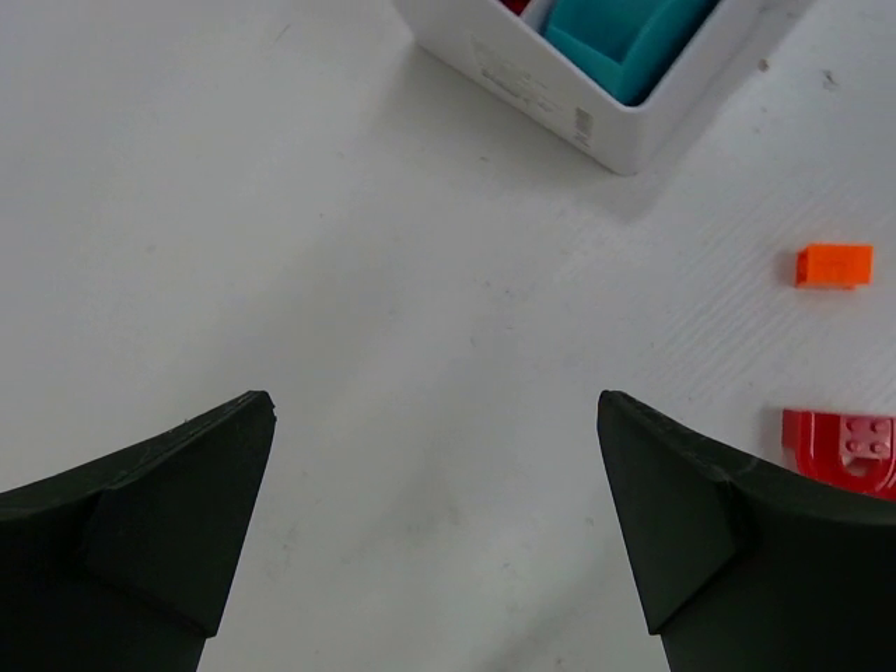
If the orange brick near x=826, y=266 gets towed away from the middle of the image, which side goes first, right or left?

right

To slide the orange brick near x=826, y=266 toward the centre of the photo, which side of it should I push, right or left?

right

